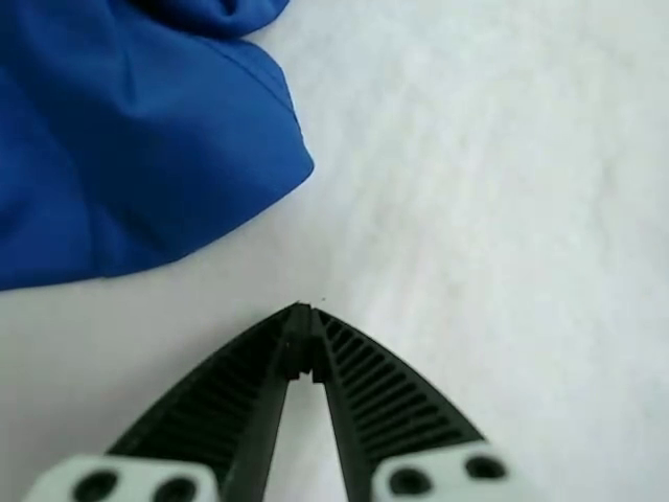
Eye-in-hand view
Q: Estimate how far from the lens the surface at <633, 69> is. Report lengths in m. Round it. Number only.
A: 0.13
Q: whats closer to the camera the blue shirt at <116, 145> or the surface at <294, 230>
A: blue shirt at <116, 145>
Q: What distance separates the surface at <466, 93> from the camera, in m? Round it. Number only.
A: 0.14
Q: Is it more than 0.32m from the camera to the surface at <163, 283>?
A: No
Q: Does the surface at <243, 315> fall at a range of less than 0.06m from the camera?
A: No
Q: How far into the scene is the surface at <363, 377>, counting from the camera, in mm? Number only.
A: 99
